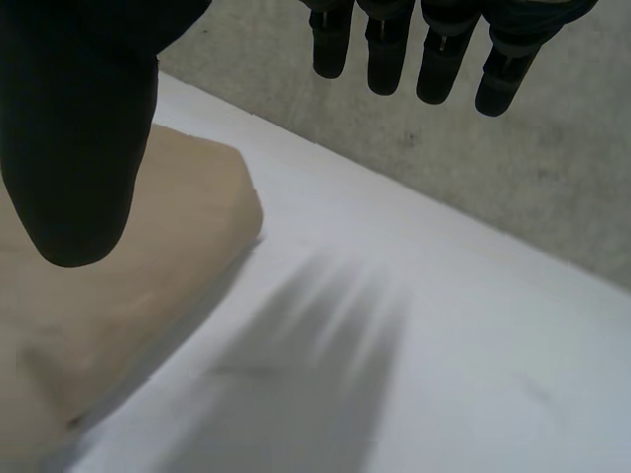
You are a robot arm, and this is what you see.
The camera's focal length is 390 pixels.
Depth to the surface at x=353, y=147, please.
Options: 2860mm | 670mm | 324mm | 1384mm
670mm
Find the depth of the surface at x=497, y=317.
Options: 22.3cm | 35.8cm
35.8cm
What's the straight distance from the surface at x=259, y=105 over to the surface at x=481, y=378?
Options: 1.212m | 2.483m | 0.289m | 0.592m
0.592m
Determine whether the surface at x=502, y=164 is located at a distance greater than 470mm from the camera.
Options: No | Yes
Yes
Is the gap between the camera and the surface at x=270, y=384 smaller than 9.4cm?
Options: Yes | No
No
